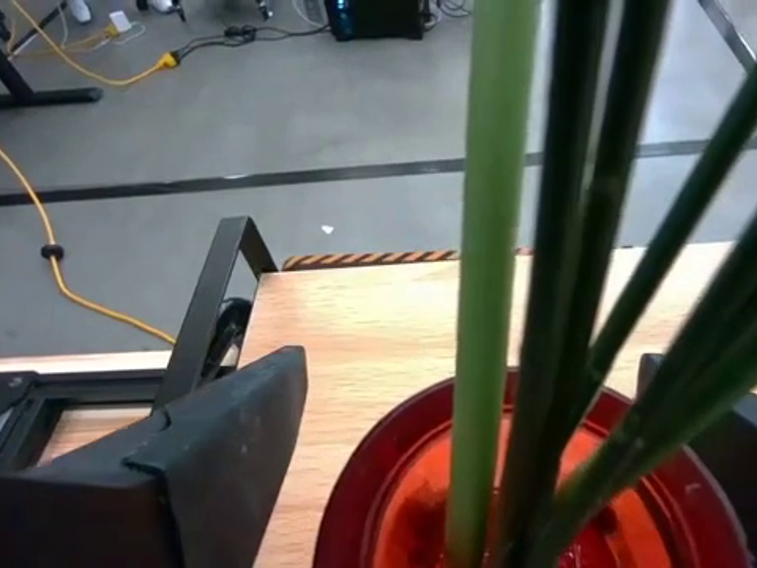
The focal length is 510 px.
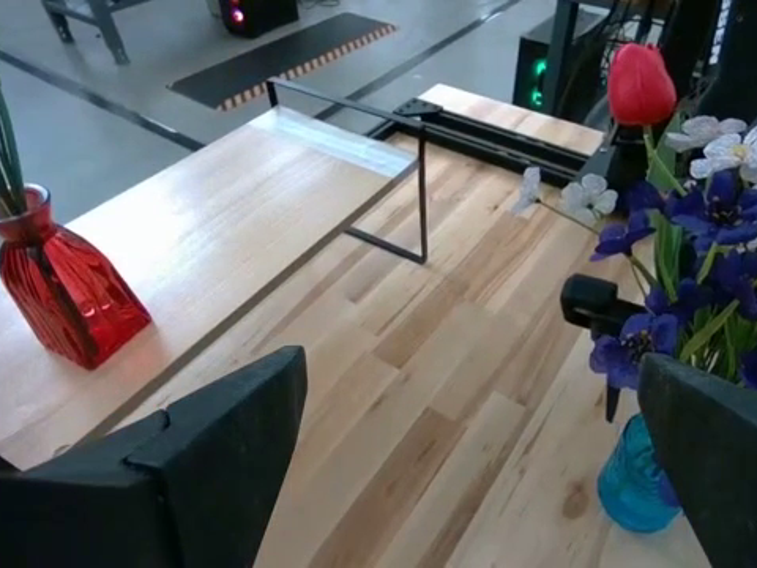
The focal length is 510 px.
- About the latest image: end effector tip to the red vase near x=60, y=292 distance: 30.4 centimeters
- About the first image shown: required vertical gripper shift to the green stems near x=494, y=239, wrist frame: Up by 4.4 centimeters
